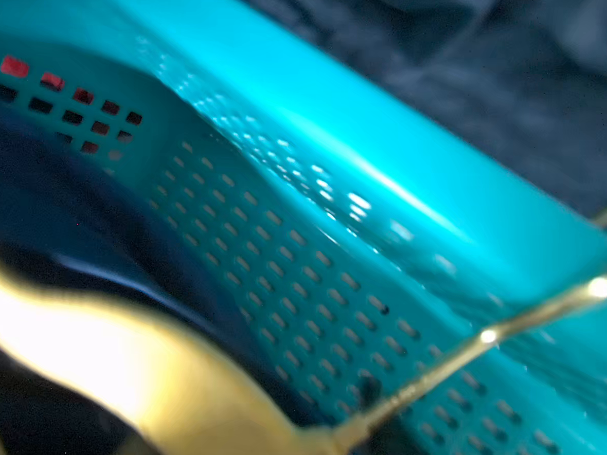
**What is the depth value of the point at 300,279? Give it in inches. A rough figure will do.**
Somewhere near 7 in.

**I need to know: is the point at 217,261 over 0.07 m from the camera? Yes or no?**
yes

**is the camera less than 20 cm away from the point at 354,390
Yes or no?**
yes

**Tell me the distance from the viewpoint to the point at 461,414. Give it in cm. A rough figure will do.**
About 16 cm.

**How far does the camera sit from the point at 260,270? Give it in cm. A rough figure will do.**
Close to 17 cm.

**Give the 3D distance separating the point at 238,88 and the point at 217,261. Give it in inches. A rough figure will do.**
I'd say 5 in.

